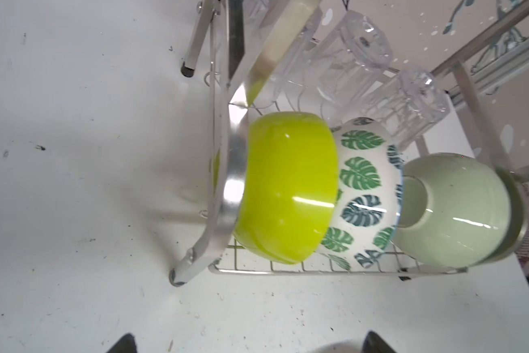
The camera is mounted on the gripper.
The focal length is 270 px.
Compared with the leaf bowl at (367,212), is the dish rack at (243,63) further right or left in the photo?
left

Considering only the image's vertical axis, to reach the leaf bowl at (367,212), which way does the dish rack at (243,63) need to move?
down

